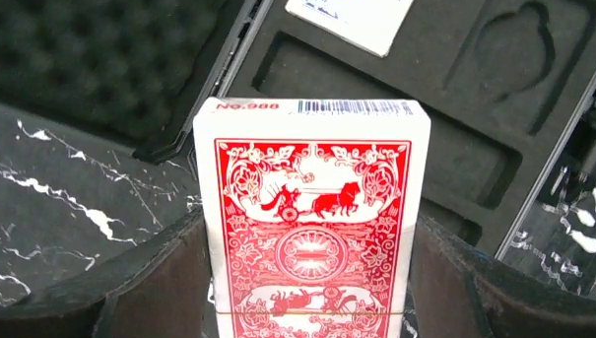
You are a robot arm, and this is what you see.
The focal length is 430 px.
The camera is separated from pixel x=93, y=265 by 0.34 m.
Measured from the camera, pixel x=290, y=285 is 0.14 m away.
In camera coordinates, the red deck @ x=311, y=222 has a depth of 0.13 m.
Looking through the camera, pixel x=392, y=55 is about 0.26 m away.
The distance separating the red deck @ x=311, y=222 and pixel x=354, y=106 is roughly 0.04 m.
The distance from the camera to pixel x=283, y=274 is 0.14 m.
Of the two, pixel x=319, y=66 and pixel x=57, y=78, the farther is pixel x=319, y=66.
The depth of pixel x=354, y=106 is 0.12 m.
